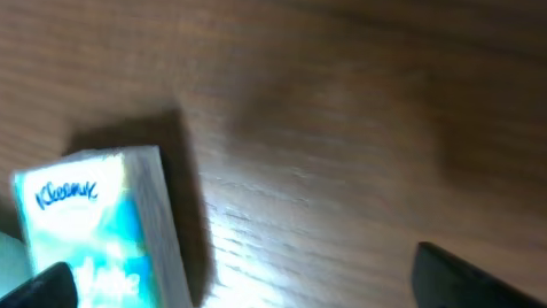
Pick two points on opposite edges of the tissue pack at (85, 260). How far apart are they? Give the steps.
True size ≈ 5.5 cm
Opposite edges: (35, 272), (177, 241)
Apparent size = √((177 - 35)² + (272 - 241)²) = 145 px
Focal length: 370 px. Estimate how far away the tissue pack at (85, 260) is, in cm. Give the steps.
Distance from the camera = focal length · true size / apparent size = 370 · 5.5 / 145 = 14.0 cm
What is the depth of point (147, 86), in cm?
14.8
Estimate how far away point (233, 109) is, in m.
0.14
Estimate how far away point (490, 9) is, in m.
0.11
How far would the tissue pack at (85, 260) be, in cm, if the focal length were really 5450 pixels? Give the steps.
Distance from the camera = focal length · true size / apparent size = 5450 · 5.5 / 145 = 206.7 cm
